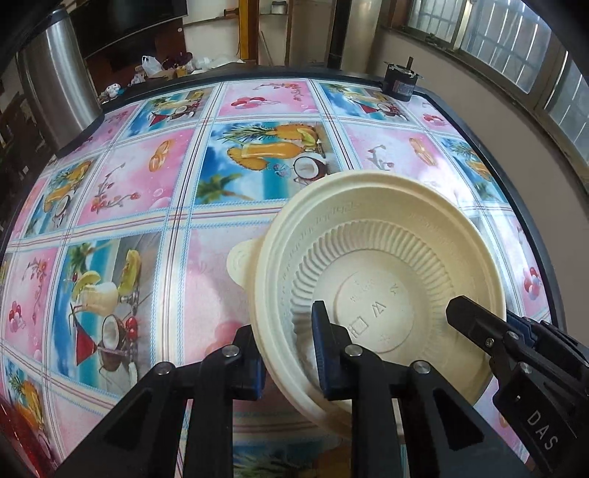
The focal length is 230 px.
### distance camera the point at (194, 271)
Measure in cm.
I'd say 13.9 cm.

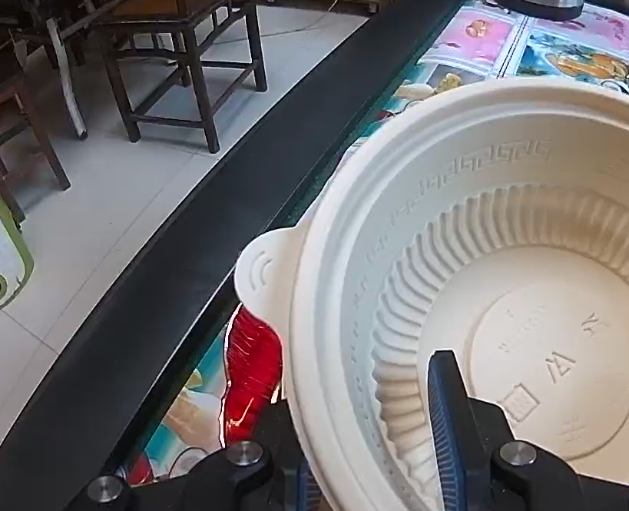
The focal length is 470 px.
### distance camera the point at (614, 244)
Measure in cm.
I'd say 13.0 cm.

